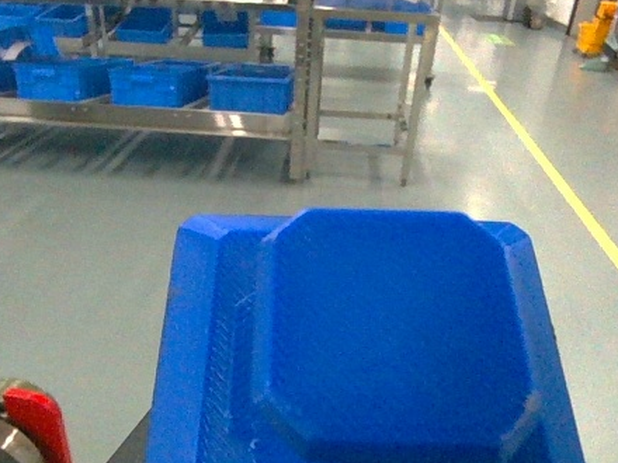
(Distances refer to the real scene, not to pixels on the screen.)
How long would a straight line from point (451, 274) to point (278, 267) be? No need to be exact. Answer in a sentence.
My estimate is 0.02 m.
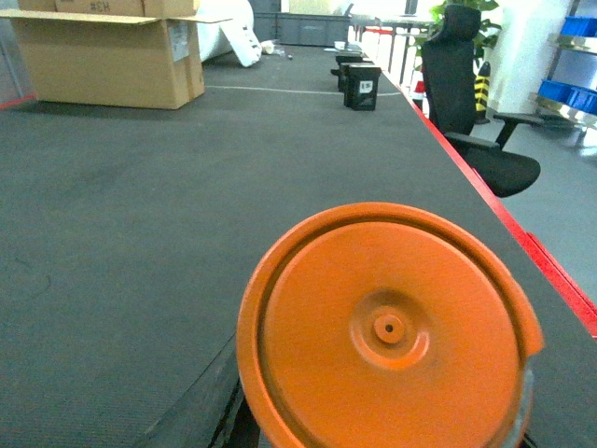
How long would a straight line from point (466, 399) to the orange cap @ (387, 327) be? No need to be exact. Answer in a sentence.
My estimate is 0.02 m.
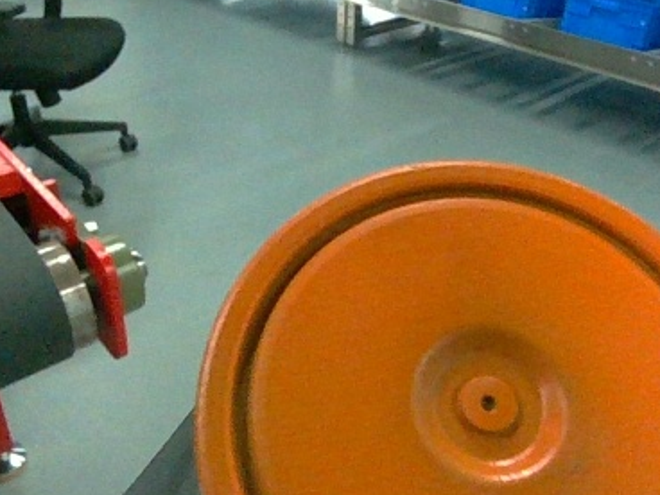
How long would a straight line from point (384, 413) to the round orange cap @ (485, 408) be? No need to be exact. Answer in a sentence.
My estimate is 0.01 m.
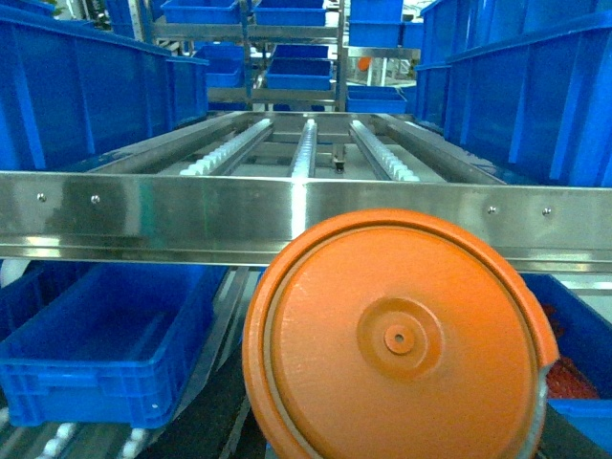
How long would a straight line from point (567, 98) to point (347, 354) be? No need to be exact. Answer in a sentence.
My estimate is 0.44 m.
